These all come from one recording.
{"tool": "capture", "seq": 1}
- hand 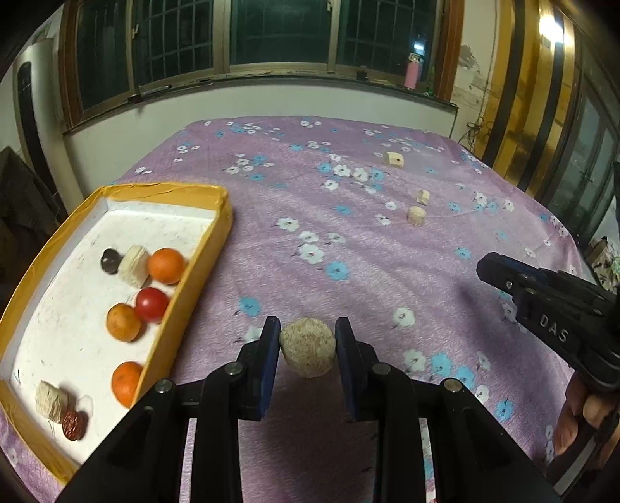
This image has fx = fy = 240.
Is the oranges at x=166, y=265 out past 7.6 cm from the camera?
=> yes
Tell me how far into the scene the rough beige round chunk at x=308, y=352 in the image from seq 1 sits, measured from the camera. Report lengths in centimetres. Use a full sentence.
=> The rough beige round chunk at x=308, y=352 in the image from seq 1 appears at a camera distance of 10.2 cm.
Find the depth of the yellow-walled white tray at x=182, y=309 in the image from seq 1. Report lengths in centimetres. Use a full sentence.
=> The estimated depth of the yellow-walled white tray at x=182, y=309 in the image from seq 1 from the camera is 14.5 cm.
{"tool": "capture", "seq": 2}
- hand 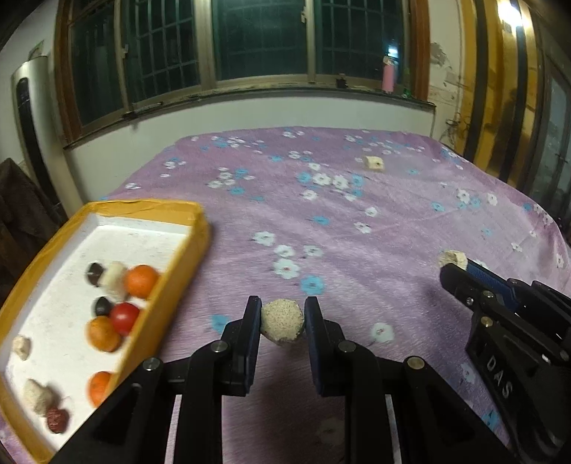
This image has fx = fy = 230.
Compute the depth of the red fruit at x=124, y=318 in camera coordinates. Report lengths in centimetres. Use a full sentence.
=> The red fruit at x=124, y=318 lies at roughly 13.4 cm from the camera.
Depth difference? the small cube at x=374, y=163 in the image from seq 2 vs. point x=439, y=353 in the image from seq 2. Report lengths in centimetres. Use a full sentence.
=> Relative to the camera, the small cube at x=374, y=163 in the image from seq 2 is deeper than point x=439, y=353 in the image from seq 2 by 21.8 cm.
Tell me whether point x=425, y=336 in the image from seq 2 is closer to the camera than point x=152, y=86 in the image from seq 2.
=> yes
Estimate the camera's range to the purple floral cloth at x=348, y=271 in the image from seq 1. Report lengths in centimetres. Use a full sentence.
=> Looking through the camera, the purple floral cloth at x=348, y=271 in the image from seq 1 is about 21.0 cm away.
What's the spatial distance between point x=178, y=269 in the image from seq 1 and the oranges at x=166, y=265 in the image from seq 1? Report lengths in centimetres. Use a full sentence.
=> The Euclidean distance from point x=178, y=269 in the image from seq 1 to the oranges at x=166, y=265 in the image from seq 1 measures 1.0 cm.
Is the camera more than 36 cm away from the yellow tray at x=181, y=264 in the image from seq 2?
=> no
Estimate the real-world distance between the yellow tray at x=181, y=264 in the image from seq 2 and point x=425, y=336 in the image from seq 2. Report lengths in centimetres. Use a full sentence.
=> The vector from the yellow tray at x=181, y=264 in the image from seq 2 to point x=425, y=336 in the image from seq 2 has a length of 20.5 cm.
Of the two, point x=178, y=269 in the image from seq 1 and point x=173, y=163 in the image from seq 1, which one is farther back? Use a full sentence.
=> When point x=178, y=269 in the image from seq 1 and point x=173, y=163 in the image from seq 1 are compared by camera distance, the farther is point x=173, y=163 in the image from seq 1.
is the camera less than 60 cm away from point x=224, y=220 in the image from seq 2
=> yes
